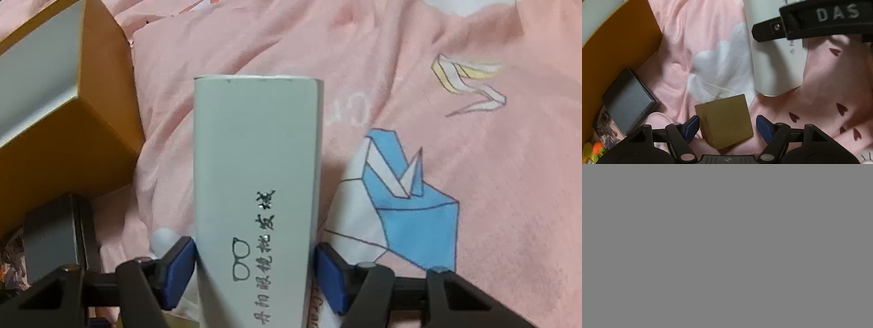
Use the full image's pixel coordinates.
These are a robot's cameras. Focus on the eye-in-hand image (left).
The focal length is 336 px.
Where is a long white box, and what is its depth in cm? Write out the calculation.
Location: (256, 180)
Endpoints: (194, 202), (318, 205)
Size in the image = √((318 - 194)² + (205 - 202)²) = 124 px
Actual size ≈ 4.7 cm
Depth = focal length · actual size / size in the image = 336 · 4.7 / 124 = 12.7 cm
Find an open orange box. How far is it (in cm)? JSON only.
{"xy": [38, 143], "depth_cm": 22.4}
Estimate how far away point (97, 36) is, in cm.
28.6
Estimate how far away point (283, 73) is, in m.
0.27
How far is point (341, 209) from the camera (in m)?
0.15
